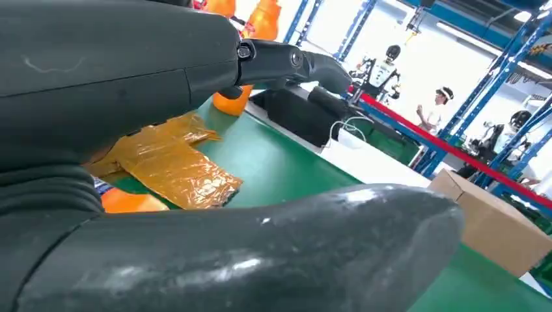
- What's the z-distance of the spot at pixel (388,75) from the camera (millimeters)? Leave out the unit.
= 3559
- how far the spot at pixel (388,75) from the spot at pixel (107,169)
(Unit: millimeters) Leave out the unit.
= 3761
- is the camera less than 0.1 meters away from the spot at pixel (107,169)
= Nope
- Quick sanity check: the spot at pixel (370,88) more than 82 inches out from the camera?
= Yep
